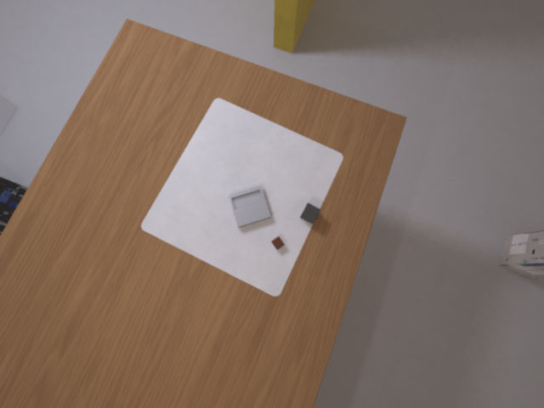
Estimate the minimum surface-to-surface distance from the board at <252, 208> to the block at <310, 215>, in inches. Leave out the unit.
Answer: 3.3
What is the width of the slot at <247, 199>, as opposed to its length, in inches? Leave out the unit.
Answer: 1.4
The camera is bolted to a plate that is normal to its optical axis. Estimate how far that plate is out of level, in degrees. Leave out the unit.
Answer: 13
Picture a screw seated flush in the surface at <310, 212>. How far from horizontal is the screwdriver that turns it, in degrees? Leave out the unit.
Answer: 89
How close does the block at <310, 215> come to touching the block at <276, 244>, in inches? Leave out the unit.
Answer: 3.3
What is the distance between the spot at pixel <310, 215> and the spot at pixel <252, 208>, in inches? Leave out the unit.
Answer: 6.6
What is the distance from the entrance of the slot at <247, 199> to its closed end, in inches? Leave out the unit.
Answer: 0.3
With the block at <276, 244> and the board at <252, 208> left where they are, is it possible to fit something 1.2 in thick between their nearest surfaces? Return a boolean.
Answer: true
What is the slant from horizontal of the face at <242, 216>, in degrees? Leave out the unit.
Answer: 0
